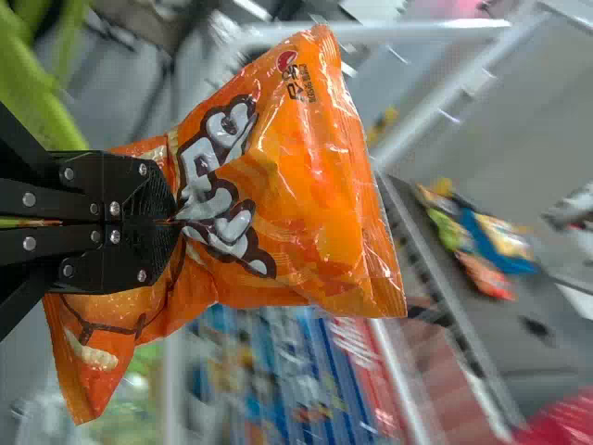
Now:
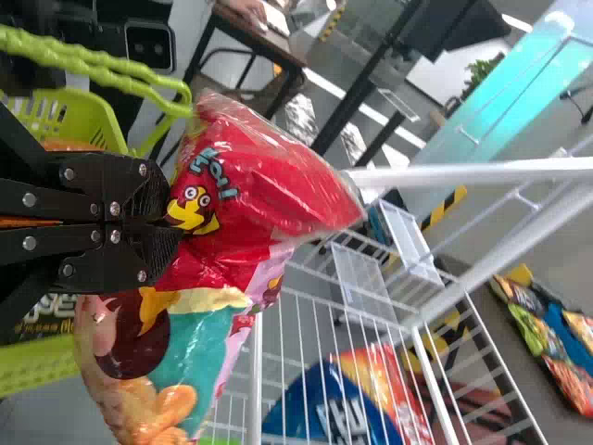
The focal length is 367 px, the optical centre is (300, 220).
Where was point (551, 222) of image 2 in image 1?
[448, 86]
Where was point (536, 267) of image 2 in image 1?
[454, 178]
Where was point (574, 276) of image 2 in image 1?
[486, 184]
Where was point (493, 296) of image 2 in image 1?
[414, 202]
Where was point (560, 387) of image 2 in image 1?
[467, 273]
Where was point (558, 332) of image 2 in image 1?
[469, 230]
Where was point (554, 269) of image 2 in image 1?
[469, 179]
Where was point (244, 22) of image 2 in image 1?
out of view
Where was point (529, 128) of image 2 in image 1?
[452, 45]
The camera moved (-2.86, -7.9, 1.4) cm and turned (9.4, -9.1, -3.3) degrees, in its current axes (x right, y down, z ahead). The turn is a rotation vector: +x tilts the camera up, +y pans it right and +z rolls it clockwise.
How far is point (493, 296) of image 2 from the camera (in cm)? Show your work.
Same point in image 1: (414, 202)
Lens distortion: small
Corrected for the turn = (414, 202) rotated by (-9.4, 9.1, 3.3) degrees = (482, 272)
Disparity in y = 272 − 296 = -24 px
Pixels from centre = 272 − 220 = 52 px
Depth = (focal length × move down − pixels from centre × move ahead) / disparity = (367 × (-7.9) − 52 × 1.4) / (-24) = (-2899.3 − 72.8) / (-24) = -2972.1 / (-24) = 123.8 cm
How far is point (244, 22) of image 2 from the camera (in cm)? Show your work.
Same point in image 1: out of view, so can't triangulate
Estimated depth ≈ 115.1 cm
